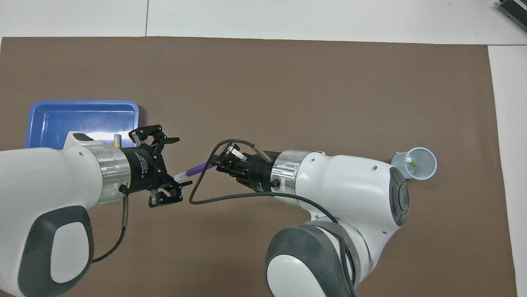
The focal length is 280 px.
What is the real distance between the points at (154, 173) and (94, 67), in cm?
65.5
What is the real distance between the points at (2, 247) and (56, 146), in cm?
69.3
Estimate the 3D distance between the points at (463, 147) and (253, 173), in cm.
77.6
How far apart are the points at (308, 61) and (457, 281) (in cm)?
80.0
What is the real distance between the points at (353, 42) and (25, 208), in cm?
93.7
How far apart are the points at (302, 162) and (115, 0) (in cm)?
93.0
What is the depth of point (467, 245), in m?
0.847
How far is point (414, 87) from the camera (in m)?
0.923
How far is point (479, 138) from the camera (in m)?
0.892
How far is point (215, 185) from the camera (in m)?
0.861
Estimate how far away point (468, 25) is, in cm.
94.3
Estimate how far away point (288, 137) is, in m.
0.889
